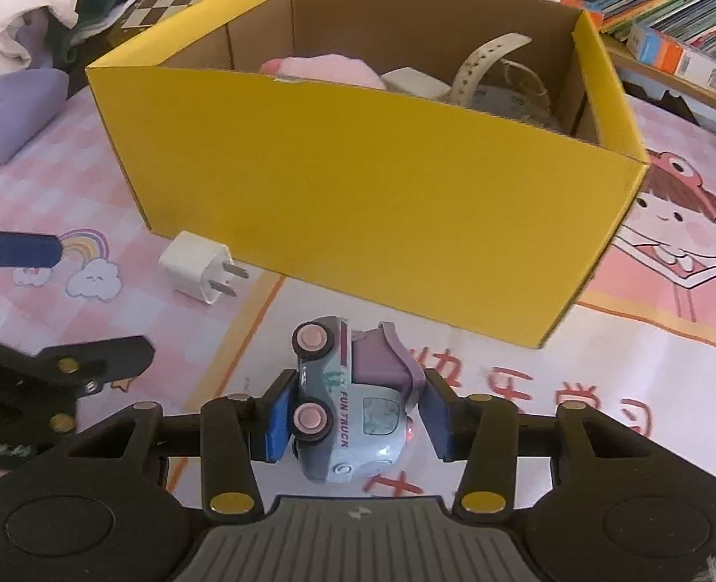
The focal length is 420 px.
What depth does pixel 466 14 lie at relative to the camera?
0.848 ft

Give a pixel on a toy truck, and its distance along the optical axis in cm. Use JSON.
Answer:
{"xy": [354, 405], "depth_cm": 12.5}

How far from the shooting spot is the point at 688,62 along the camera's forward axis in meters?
0.346

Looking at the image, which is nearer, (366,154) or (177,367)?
(366,154)

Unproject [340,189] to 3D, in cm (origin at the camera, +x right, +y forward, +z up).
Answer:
(-0.7, 16.2, 3.9)

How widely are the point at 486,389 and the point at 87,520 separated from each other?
177 millimetres

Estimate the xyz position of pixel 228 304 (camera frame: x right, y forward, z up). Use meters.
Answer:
(-0.068, 0.218, -0.007)

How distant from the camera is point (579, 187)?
12.3cm

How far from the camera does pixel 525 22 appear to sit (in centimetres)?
24.7

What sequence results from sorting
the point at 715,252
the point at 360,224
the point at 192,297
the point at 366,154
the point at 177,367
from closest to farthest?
the point at 366,154 < the point at 360,224 < the point at 177,367 < the point at 192,297 < the point at 715,252

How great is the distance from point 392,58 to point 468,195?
228 millimetres

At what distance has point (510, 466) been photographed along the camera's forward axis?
66 mm

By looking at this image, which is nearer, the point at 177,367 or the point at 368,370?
the point at 368,370

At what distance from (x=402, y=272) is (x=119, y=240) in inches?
7.25

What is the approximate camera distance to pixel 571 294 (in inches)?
6.46

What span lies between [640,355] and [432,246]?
14.2 cm

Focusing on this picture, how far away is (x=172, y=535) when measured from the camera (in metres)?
0.047

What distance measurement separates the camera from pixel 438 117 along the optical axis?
12.3 cm

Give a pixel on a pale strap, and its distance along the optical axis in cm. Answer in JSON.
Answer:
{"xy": [486, 59], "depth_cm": 21.8}
